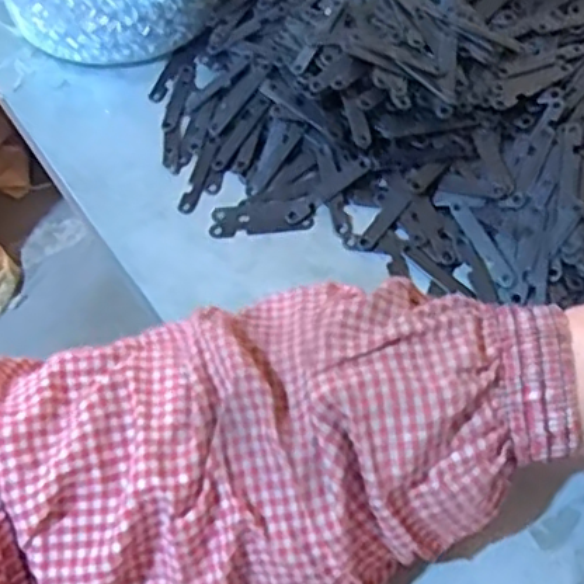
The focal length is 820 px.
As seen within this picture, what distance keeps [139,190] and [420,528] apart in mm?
238

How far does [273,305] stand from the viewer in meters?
0.328

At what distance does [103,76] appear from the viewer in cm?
48.8

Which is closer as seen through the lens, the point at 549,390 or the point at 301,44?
the point at 549,390

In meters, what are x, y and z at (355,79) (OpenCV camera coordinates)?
(0.033, -0.109, 0.417)

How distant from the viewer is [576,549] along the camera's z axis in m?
0.326

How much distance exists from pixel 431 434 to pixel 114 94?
1.007 feet

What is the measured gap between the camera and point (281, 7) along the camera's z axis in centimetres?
47.4

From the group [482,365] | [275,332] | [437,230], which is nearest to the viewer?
[482,365]

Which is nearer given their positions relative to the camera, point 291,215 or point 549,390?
point 549,390

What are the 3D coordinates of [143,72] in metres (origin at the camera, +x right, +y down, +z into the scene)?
(-0.088, -0.131, 0.484)

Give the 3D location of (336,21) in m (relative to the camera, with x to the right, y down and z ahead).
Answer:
(0.024, -0.147, 0.441)

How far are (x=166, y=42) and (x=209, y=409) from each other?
0.898ft

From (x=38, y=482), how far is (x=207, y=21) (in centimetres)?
30.8

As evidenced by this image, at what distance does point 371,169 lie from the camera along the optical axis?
1.383 feet

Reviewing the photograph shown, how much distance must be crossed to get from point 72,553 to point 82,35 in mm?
306

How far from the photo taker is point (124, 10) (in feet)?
1.507

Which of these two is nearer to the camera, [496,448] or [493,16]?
[496,448]

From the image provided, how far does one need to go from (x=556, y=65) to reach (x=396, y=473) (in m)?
0.264

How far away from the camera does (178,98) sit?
0.469 m

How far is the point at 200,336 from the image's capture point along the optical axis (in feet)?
0.995

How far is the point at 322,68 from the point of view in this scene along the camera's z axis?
0.427 m

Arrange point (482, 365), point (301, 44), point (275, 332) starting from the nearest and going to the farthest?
point (482, 365), point (275, 332), point (301, 44)
